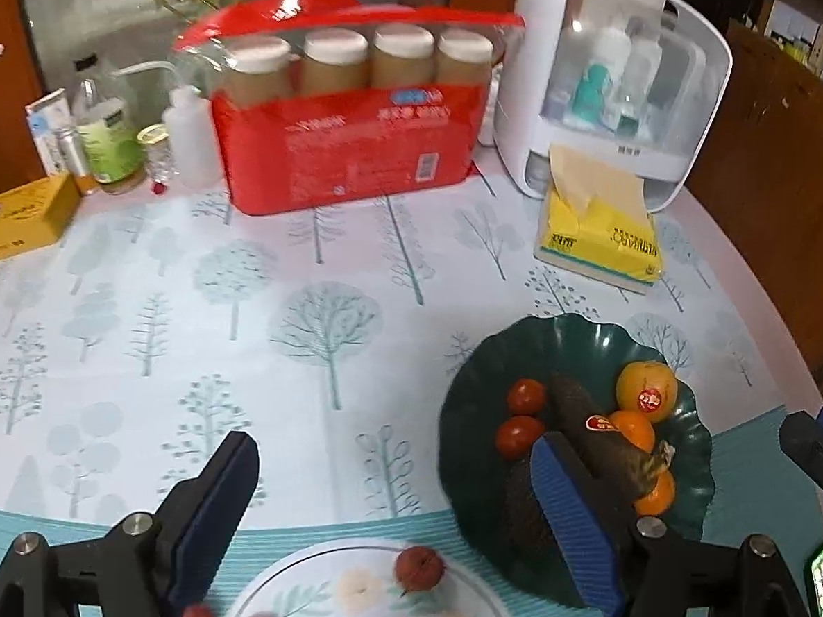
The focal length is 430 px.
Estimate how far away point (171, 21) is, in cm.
40.0
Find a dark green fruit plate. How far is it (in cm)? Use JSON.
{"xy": [567, 343], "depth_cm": 34.0}
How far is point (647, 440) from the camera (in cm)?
26.3
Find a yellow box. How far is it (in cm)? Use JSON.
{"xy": [46, 196], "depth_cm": 39.5}
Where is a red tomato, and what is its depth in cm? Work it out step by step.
Location: (517, 432)
Edges: (500, 453), (533, 417)
Apparent size = √((533 − 500)² + (453 − 417)²) = 49 px
True size ≈ 3.4 cm
Depth = focal length × true size / apparent size = 430 × 3.4 / 49 = 29.8 cm
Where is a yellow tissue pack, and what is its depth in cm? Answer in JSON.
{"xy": [594, 225], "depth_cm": 37.6}
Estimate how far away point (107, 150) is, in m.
0.407
